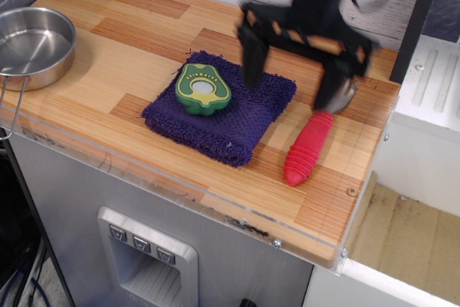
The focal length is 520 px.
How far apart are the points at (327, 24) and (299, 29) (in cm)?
2.0
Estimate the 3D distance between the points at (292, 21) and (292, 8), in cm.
1.0
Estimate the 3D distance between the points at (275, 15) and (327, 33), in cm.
4.0
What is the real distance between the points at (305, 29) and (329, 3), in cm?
2.7
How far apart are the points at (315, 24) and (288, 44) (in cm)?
3.1
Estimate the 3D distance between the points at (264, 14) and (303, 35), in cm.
3.4
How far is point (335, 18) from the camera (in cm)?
38.2
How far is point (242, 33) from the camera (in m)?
0.402
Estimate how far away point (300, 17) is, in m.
0.365
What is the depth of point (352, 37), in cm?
36.9
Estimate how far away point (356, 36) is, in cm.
37.0
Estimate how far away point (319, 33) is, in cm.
36.4
